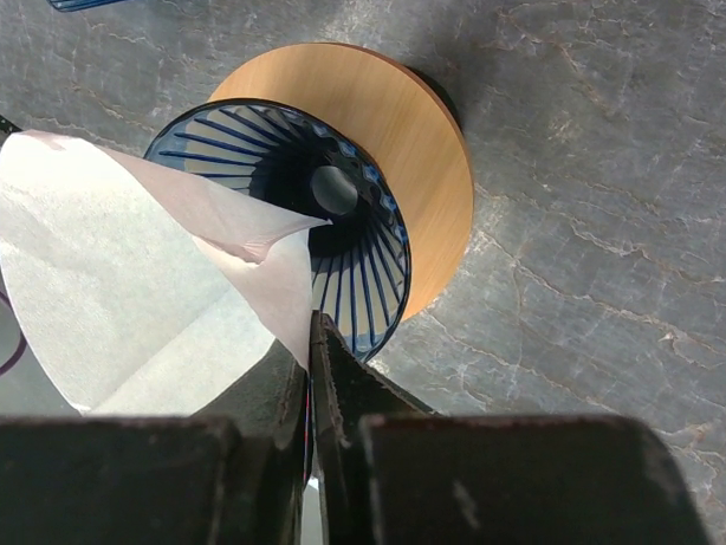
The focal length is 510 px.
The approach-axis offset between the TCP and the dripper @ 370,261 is 4.1 centimetres.
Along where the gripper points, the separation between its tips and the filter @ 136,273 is 1.0 centimetres.
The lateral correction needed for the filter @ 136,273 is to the left.
